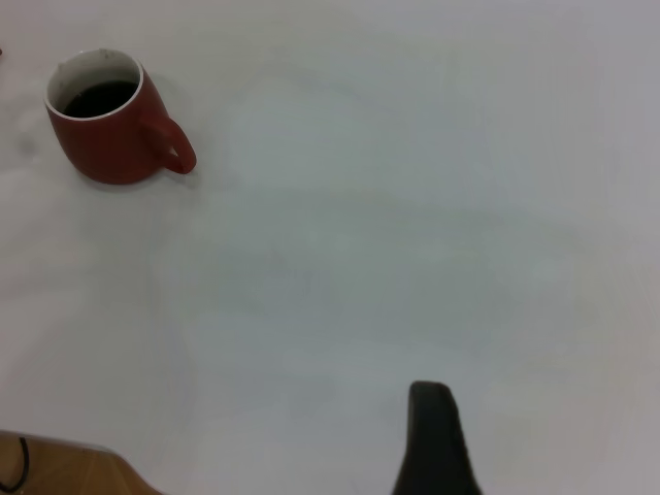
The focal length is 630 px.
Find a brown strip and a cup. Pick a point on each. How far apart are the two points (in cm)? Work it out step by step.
Brown strip: pixel (62, 470), depth ≈ 46.2 cm
Cup: pixel (102, 134), depth ≈ 51.9 cm
Gap across the image ≈ 25.7 cm
Depth gap = 51.9 − 46.2 = 5.7 cm
Distance = √(gap across the image² + depth gap²) = √(25.7² + 5.7²) = 26.3 cm
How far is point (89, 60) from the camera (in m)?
0.550
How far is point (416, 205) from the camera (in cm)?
57.0
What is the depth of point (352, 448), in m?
0.466
